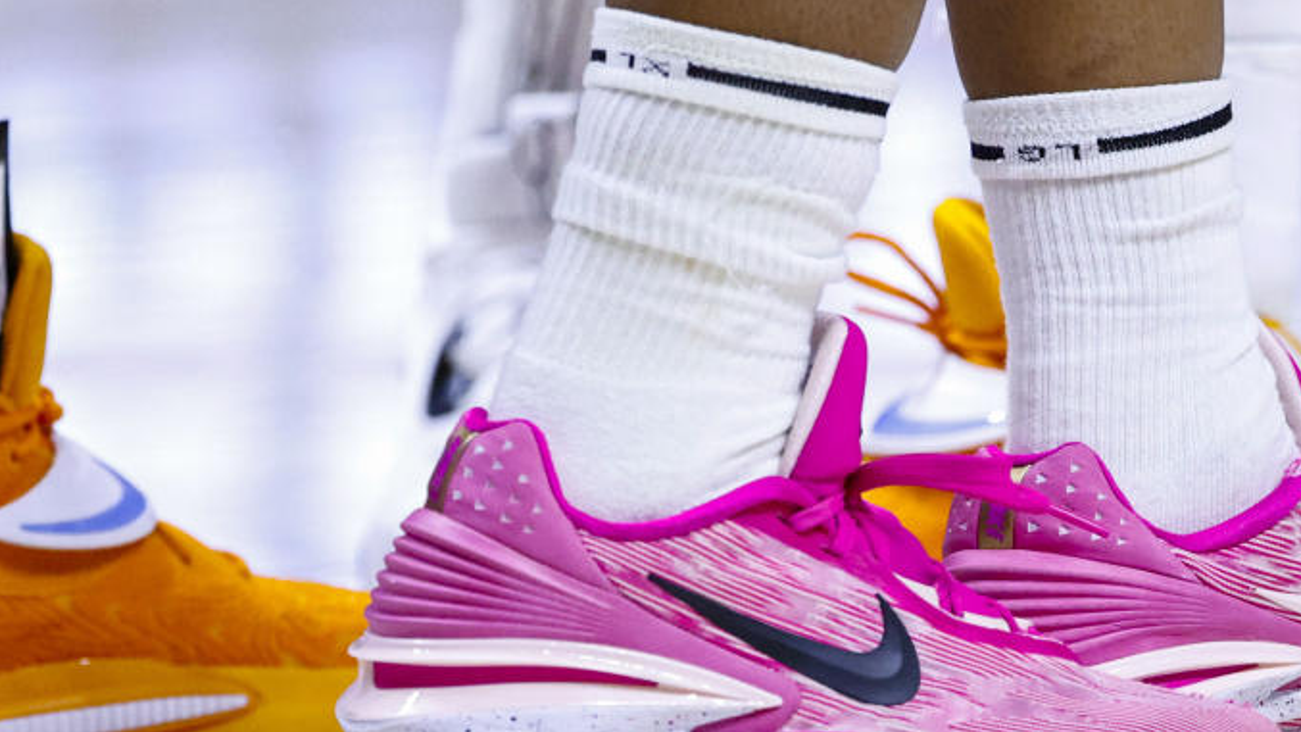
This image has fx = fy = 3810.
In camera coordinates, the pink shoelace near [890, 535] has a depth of 125.5 centimetres.
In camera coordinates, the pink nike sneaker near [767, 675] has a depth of 118.1 centimetres.
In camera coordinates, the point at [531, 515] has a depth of 117.6 centimetres.
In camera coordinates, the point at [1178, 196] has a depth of 130.0 centimetres.
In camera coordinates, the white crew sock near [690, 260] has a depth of 119.9 centimetres.
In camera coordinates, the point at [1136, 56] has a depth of 128.8 centimetres.
